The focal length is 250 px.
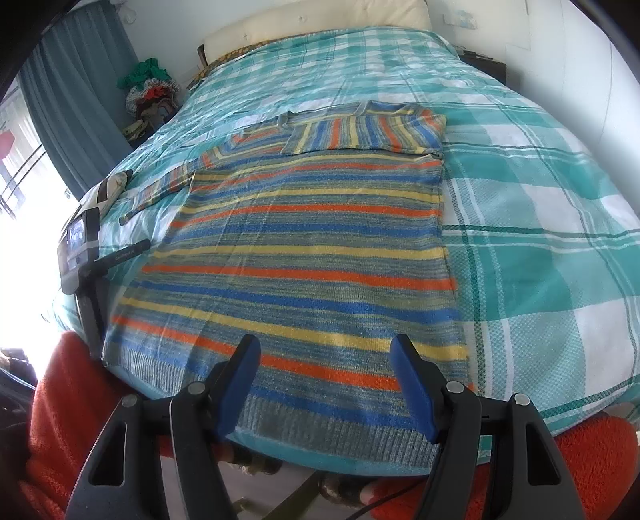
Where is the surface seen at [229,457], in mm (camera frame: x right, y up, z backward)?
(-189, -368, -372)

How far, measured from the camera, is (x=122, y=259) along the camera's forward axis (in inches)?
10.92

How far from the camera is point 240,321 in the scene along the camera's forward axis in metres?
0.191

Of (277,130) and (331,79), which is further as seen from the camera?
(331,79)

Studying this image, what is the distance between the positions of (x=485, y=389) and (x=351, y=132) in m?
0.364

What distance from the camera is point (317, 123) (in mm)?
376

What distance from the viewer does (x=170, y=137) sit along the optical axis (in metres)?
0.744

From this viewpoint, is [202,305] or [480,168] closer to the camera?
[202,305]

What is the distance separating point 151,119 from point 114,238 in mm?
2063

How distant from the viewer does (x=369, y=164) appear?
0.274 meters

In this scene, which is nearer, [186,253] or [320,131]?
[186,253]

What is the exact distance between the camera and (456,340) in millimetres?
144

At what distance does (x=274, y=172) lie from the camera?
312mm

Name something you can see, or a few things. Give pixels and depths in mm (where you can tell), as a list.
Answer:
- plaid bed cover (539, 223)
- striped knit sweater (312, 248): 217 mm

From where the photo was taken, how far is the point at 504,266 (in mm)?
164

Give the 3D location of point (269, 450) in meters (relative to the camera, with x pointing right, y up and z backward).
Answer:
(-0.041, -0.131, -0.148)

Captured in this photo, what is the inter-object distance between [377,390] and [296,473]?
0.540m

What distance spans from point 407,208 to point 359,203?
0.155 ft
